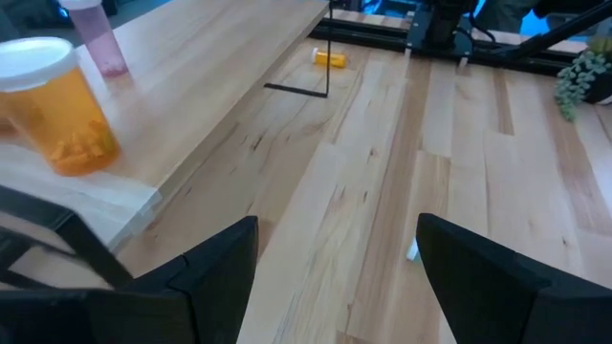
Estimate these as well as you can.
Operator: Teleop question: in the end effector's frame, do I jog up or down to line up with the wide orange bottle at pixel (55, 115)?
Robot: up
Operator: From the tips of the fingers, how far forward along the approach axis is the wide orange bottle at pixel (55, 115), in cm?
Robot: 6.0 cm
